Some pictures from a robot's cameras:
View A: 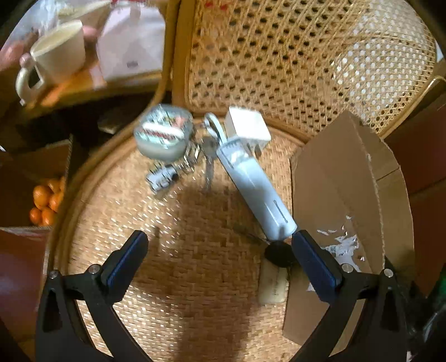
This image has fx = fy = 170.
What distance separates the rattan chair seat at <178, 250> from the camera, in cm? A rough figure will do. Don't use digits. Fourteen centimetres
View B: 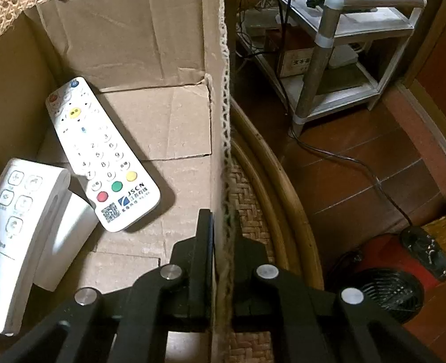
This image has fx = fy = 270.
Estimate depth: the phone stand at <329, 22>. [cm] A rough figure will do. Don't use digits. Thirty-nine centimetres
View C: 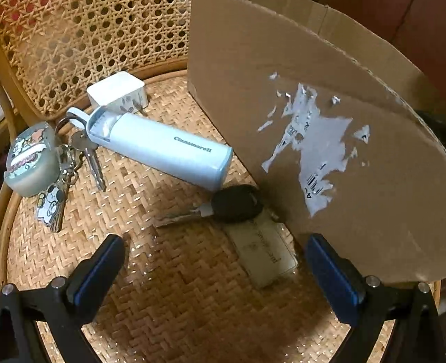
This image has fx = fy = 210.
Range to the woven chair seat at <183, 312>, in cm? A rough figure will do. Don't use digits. Ten centimetres
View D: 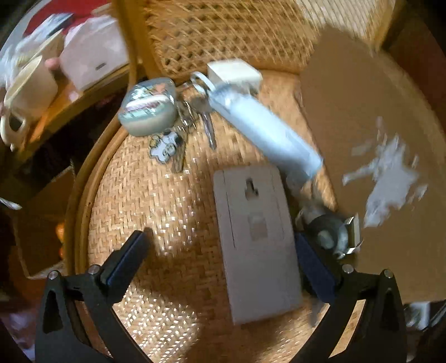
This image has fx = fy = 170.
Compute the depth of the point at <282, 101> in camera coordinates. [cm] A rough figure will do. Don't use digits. Seventeen centimetres
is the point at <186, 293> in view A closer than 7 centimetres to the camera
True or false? False
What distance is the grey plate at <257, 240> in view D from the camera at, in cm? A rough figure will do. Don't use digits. Ten centimetres
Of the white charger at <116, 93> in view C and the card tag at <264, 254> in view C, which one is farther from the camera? The white charger
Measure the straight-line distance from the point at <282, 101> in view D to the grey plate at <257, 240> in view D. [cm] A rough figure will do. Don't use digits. Fifteen centimetres
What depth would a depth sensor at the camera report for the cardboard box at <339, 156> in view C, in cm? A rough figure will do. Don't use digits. Eight centimetres
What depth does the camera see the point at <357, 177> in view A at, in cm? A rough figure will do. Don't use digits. Eleven centimetres
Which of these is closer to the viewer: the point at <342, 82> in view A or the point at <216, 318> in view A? The point at <216, 318> in view A
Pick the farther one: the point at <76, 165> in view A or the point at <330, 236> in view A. The point at <76, 165> in view A
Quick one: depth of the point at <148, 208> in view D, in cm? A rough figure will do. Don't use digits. Twelve centimetres
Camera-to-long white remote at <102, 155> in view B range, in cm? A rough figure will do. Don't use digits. Seventeen centimetres
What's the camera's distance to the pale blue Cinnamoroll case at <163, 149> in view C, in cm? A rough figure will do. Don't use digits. Thirteen centimetres
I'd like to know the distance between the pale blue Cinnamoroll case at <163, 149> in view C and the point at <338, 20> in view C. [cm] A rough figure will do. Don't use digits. Twenty-three centimetres
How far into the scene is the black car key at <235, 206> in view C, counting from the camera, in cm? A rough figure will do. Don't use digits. Thirteen centimetres
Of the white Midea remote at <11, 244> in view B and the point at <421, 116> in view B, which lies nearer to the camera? The white Midea remote at <11, 244> in view B
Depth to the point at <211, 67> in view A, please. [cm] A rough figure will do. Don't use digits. Fourteen centimetres
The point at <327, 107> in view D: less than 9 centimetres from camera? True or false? False
